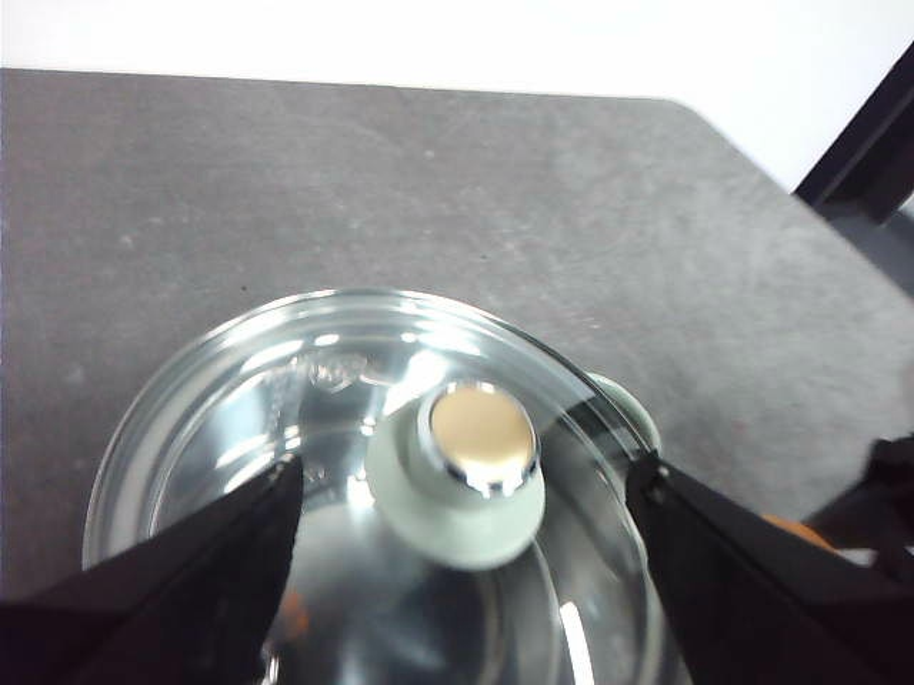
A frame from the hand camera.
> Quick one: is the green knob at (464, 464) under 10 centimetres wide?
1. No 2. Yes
2
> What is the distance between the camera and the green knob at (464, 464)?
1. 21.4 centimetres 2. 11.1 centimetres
1
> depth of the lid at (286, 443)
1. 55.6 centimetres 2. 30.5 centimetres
2
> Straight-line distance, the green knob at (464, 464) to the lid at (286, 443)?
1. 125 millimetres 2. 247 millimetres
1
